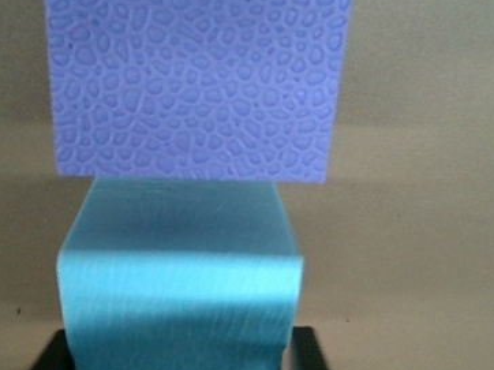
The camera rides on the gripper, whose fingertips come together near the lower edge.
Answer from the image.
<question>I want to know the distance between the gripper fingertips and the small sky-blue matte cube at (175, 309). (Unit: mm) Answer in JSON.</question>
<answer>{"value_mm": 43}</answer>
